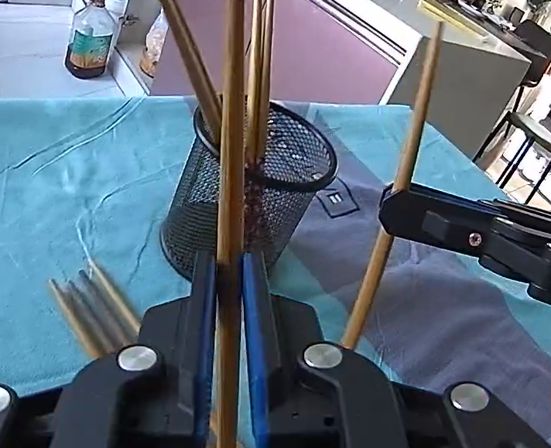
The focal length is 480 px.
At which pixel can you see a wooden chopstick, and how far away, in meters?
[232,140], 0.123 meters

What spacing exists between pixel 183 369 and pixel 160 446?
1.6cm

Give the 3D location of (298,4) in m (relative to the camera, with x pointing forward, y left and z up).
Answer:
(0.956, -0.057, 0.472)

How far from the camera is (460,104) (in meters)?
1.00

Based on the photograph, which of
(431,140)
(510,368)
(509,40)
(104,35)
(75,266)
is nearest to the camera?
(75,266)

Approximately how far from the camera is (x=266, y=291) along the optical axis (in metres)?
0.10

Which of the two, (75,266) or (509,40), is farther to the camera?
(509,40)

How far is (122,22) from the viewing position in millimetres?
1701

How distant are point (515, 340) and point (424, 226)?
269 mm

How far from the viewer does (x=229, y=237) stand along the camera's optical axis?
12.6cm

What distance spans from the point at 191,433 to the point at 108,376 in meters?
0.02

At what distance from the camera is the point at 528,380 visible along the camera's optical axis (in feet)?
1.13

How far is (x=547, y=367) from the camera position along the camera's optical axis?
0.36 m

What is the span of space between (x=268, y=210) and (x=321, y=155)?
58mm

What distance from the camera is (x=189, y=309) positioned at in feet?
0.32

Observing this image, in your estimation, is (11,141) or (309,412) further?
(11,141)

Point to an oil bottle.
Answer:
(89, 39)

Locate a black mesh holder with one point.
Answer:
[251,198]

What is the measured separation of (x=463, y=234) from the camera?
174 millimetres

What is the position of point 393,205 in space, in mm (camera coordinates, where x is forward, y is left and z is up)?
(186, -47, 6)
